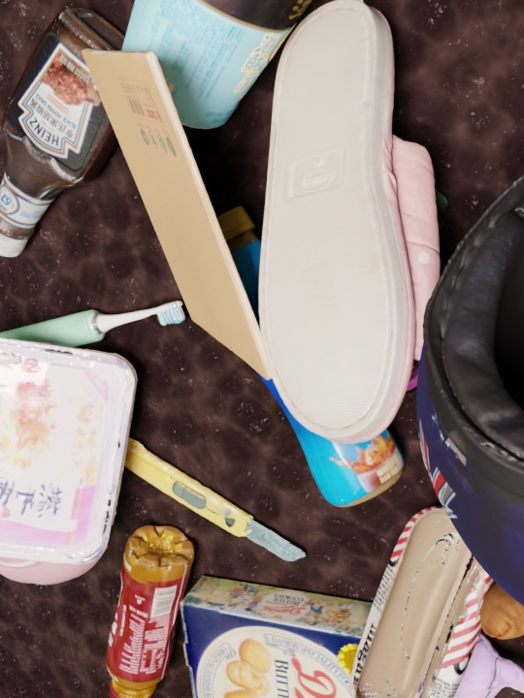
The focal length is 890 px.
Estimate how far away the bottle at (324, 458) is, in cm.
62.1
